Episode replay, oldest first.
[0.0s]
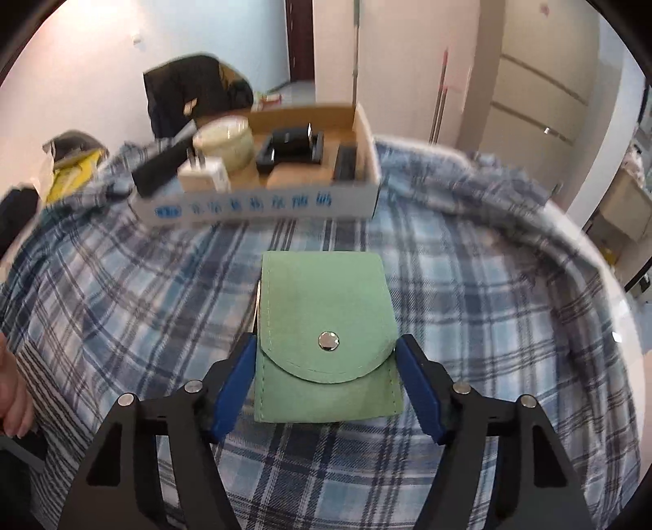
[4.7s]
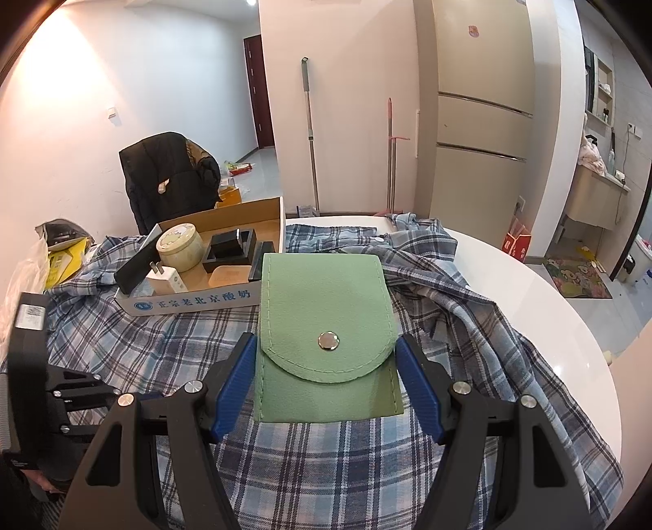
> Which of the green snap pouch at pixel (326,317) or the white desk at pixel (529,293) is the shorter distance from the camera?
the green snap pouch
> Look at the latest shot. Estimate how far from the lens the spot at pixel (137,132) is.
about 146 centimeters
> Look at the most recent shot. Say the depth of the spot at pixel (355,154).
about 150 centimeters
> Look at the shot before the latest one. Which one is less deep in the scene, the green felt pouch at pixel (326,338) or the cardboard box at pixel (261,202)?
the green felt pouch
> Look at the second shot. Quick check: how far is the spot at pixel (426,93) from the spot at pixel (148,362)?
about 149 centimeters
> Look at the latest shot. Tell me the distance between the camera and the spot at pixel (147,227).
about 133 centimeters
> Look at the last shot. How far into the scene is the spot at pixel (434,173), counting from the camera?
about 108 centimeters
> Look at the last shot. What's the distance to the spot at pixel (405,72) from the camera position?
about 109 centimeters
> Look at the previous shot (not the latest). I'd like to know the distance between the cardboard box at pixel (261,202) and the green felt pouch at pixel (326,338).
about 13 centimeters
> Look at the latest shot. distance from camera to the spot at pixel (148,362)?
about 22 centimeters
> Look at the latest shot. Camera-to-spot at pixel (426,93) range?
about 98 centimeters
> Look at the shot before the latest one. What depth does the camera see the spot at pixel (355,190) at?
about 19 centimeters
